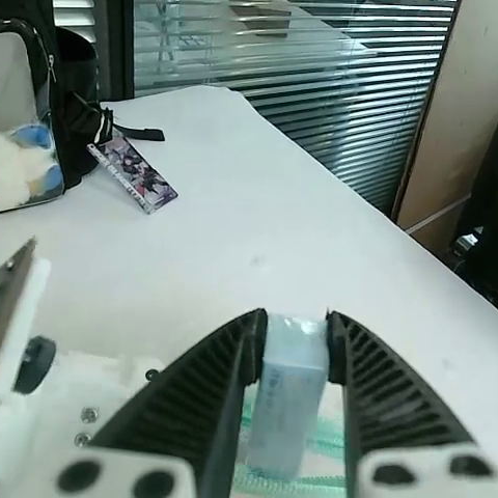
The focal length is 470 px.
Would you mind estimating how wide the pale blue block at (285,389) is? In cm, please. ~1.8 centimeters
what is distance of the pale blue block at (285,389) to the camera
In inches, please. ~5.1 inches
